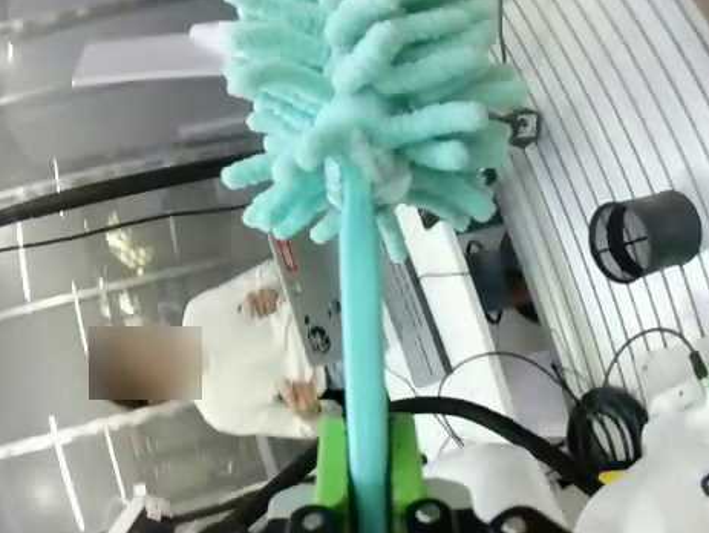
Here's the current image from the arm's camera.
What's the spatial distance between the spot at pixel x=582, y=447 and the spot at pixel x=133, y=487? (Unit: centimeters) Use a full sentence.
The spot at pixel x=582, y=447 and the spot at pixel x=133, y=487 are 205.5 centimeters apart.

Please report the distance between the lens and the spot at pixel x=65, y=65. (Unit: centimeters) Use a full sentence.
The spot at pixel x=65, y=65 sits 260.1 centimeters from the camera.

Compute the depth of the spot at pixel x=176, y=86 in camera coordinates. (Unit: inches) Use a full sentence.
The z-distance from the camera to the spot at pixel x=176, y=86 is 109.6 inches.

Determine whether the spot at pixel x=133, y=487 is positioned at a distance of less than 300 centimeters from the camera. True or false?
true

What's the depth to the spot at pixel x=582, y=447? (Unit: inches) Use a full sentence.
The distance from the camera to the spot at pixel x=582, y=447 is 26.8 inches.

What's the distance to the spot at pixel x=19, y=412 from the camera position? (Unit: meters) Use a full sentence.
From where the picture was taken, the spot at pixel x=19, y=412 is about 2.048 meters away.

